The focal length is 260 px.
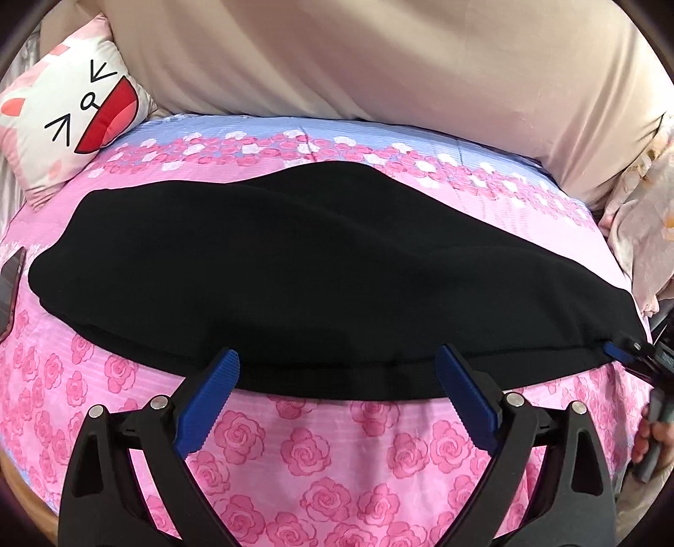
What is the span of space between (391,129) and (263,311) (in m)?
0.442

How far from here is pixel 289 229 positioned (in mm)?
216

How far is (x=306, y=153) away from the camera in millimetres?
354

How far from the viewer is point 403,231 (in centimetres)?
24.5

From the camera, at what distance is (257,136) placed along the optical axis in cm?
38.3

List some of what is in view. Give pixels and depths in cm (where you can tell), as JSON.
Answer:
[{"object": "dark phone", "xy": [11, 286]}, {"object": "white cat-face pillow", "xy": [68, 110]}, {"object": "beige sheet", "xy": [379, 63], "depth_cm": 30.5}, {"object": "pink rose-print bed", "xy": [337, 455], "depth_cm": 13.6}, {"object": "black pants", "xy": [303, 274], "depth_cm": 19.7}]

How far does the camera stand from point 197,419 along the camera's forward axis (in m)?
0.070

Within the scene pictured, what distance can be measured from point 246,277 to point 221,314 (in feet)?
0.115

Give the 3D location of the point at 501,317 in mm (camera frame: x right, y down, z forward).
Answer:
(147, 38, 194)

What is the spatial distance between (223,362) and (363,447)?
108 mm

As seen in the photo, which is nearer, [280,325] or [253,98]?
[280,325]

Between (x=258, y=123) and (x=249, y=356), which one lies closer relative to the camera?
(x=249, y=356)

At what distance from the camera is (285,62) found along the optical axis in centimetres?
33.0

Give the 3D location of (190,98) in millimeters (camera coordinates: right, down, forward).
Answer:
(-306, -371, 389)

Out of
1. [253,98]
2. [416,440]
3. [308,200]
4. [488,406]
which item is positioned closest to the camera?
[488,406]

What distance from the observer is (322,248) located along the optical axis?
0.208 metres

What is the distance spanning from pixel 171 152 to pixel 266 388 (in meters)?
0.406

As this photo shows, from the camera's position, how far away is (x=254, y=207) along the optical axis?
0.225 meters
